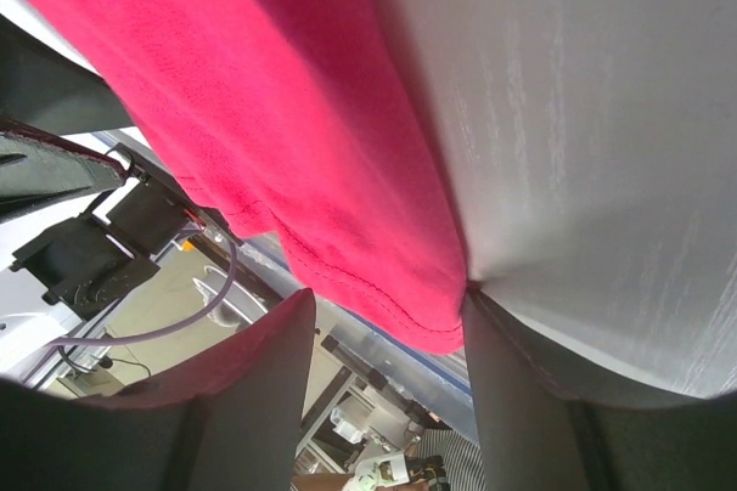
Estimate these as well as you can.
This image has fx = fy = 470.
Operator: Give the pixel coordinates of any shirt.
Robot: column 280, row 100
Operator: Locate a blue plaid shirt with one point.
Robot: Blue plaid shirt not found
